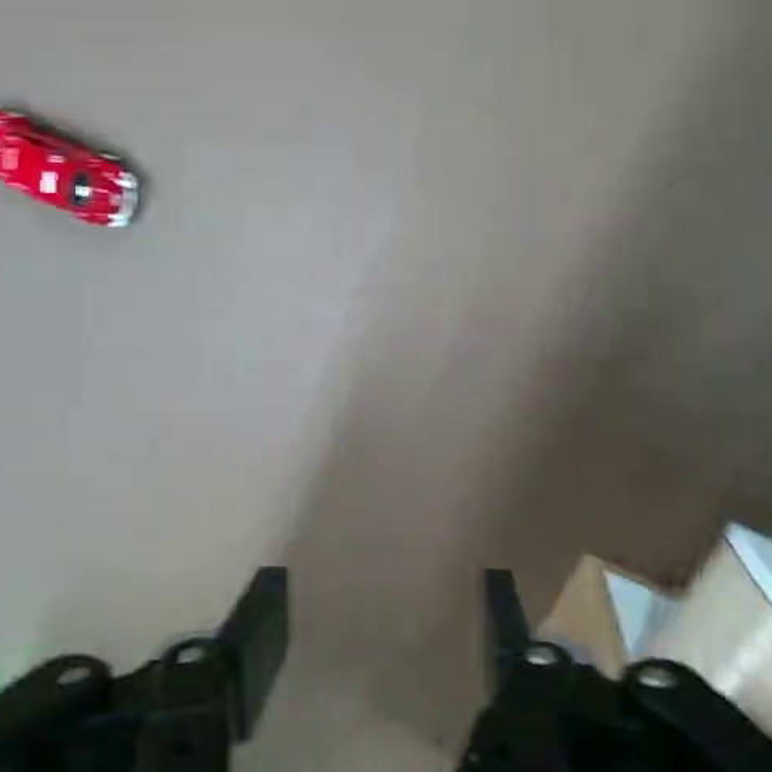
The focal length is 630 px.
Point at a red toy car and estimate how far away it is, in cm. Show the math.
Pixel: (89, 184)
Edge pixels: (37, 198), (64, 139)
Span in pixels = sqrt((64 - 37)^2 + (198 - 139)^2) = 65 px
Actual span ≈ 4.3 cm
Distance = focal length * actual span / span in pixels = 630 * 4.3 / 65 = 41.7 cm
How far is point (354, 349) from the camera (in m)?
0.449
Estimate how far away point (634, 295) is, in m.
0.414
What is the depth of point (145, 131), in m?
0.415
